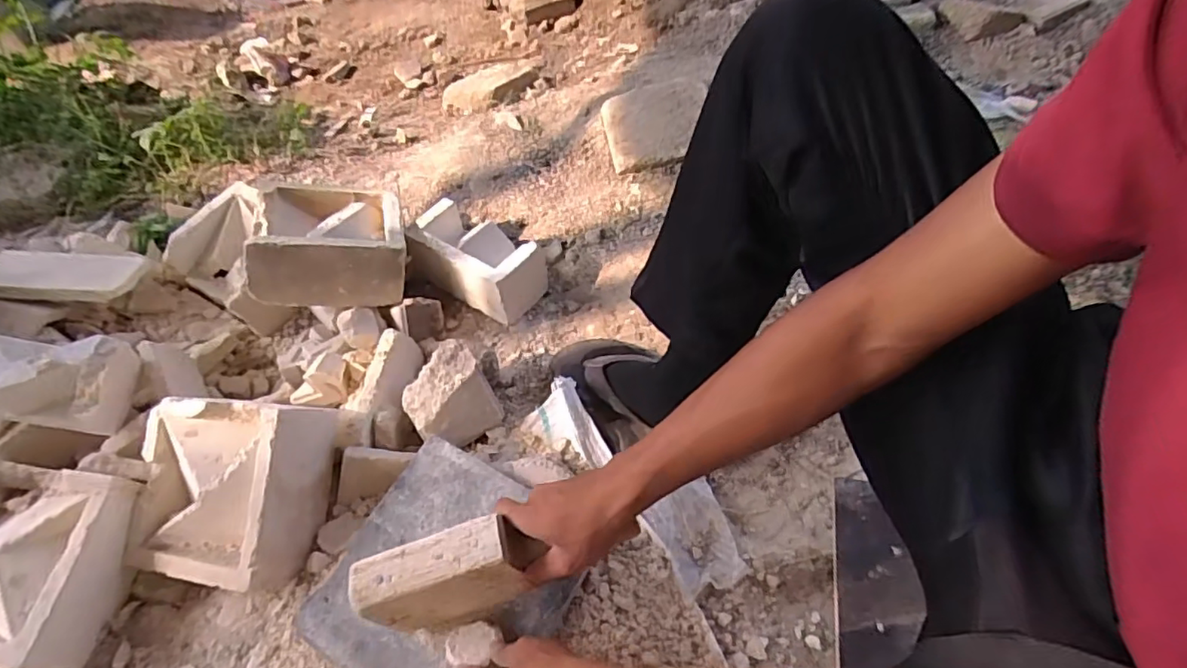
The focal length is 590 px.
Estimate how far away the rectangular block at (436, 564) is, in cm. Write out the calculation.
Endpoints: (356, 612), (544, 544)
Physical span ≈ 18.7 cm
Span in the image = √((544 − 356)² + (612 − 544)²) = 200 px
Distance = focal length × physical span / span in the image = 590 × 18.7 / 200 = 55.2 cm
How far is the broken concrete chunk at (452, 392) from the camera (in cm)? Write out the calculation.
Endpoints: (439, 343), (492, 428)
Physical span ≈ 13.1 cm
Span in the image = √((492 − 439)² + (428 − 343)²) = 100 px
Distance = focal length × physical span / span in the image = 590 × 13.1 / 100 = 77.3 cm
